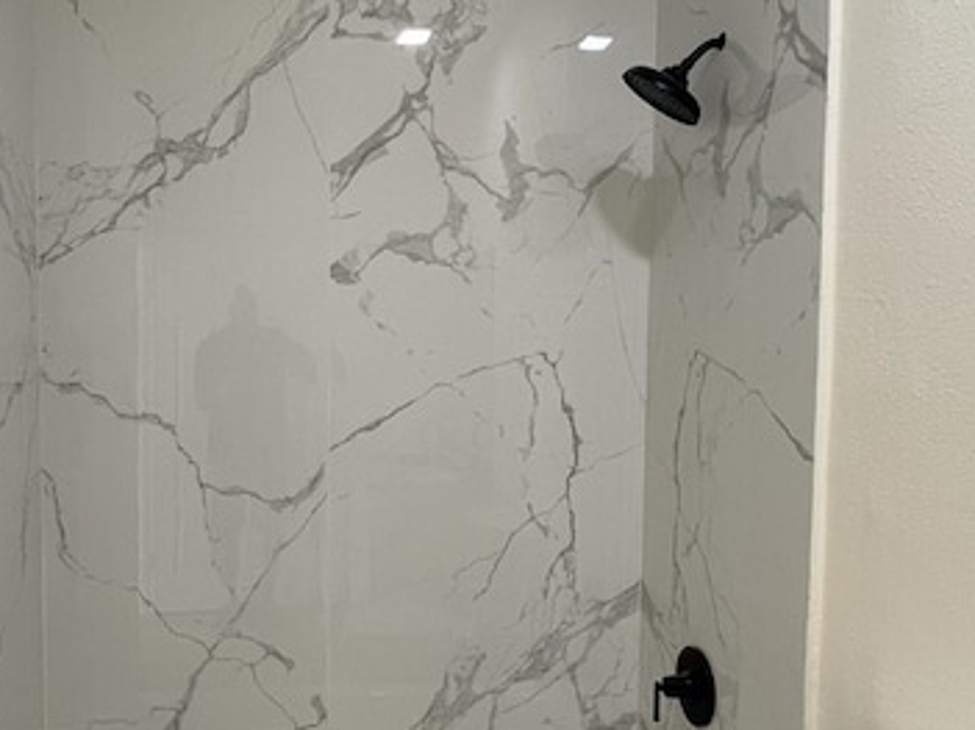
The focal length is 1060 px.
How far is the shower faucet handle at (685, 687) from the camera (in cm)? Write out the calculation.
Opposite edges: (695, 645), (695, 729)
Actual size ≈ 16.4 cm
Size in pixels = 729 - 645 = 84 px
Distance = focal length * actual size / size in pixels = 1060 * 16.4 / 84 = 207.0 cm
